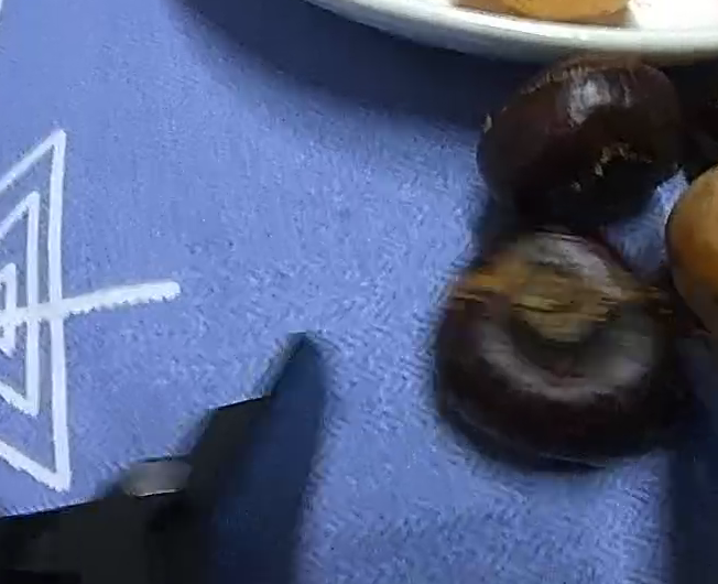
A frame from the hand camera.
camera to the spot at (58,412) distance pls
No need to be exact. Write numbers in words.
fourteen centimetres
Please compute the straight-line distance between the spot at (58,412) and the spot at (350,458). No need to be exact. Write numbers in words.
six centimetres
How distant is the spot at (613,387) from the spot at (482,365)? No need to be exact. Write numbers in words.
two centimetres
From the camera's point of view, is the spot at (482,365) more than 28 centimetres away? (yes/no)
no
